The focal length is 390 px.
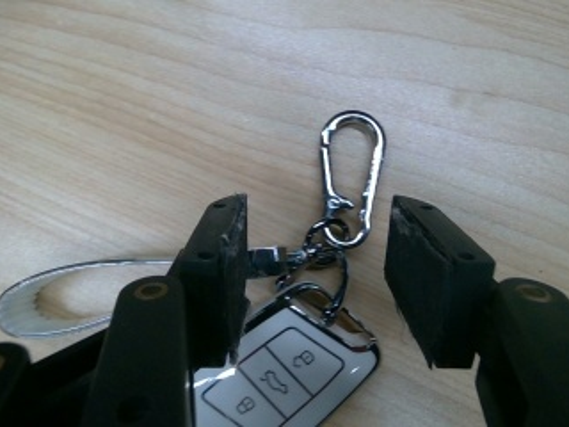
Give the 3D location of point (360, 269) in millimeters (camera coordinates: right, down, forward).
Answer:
(25, 19, 129)

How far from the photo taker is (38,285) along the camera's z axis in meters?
0.13

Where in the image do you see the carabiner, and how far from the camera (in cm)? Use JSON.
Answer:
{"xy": [352, 168], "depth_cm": 13.1}

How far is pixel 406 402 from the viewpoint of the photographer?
0.13 metres

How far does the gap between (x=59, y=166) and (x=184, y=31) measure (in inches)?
2.54

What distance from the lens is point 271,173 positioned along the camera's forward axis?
13.2 centimetres

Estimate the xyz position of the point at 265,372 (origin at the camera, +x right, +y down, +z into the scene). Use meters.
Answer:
(-0.005, 0.045, 0.109)

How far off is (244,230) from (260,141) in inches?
1.76

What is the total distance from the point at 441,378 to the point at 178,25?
0.492 feet

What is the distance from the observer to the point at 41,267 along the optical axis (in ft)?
0.44

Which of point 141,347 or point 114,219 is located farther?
point 114,219

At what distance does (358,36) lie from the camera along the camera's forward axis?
5.22 inches

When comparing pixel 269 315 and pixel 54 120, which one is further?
pixel 54 120

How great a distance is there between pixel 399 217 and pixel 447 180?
0.151 feet

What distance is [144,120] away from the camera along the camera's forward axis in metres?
0.14

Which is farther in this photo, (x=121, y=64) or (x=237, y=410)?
(x=121, y=64)

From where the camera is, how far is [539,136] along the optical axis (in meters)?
0.13

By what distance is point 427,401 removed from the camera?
0.13m
